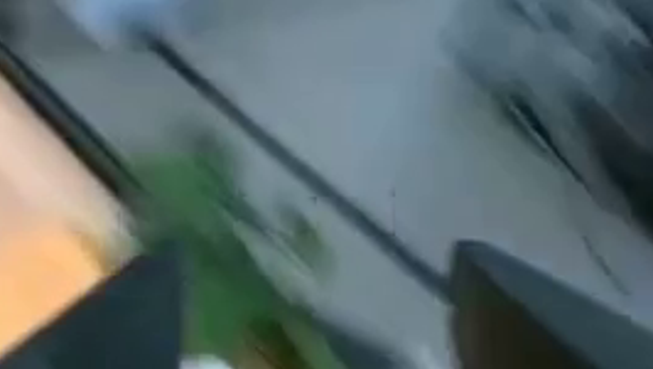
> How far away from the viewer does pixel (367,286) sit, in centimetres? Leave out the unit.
191.2
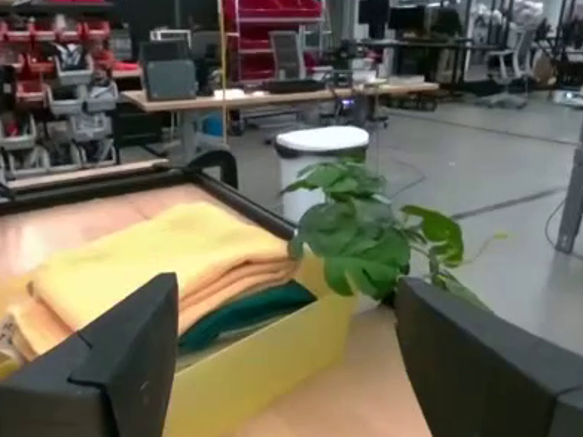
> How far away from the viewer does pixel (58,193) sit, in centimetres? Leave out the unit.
69.9
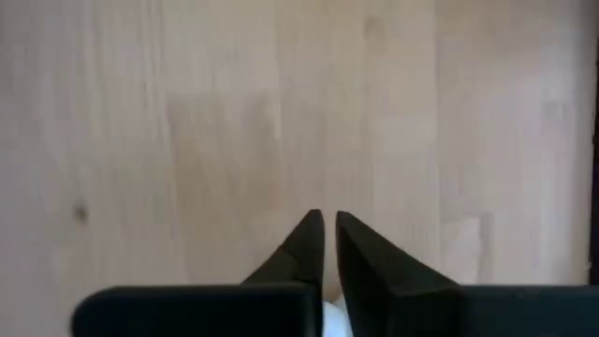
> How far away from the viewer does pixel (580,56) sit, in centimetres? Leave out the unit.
22.2
